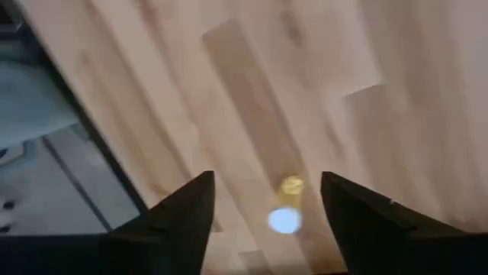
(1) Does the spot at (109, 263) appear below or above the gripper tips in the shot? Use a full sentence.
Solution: The spot at (109, 263) appears below the gripper tips in the shot.
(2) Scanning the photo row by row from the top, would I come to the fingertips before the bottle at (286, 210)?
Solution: Yes.
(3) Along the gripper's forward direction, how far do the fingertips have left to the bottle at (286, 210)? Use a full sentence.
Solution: Along where the gripper points, the separation between its tips and the bottle at (286, 210) is 9.6cm.
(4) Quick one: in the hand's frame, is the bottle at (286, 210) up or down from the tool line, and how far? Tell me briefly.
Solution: Go 8.8cm down.
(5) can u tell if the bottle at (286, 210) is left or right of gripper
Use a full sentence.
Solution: Relative to my fingers, the bottle at (286, 210) is on my right.
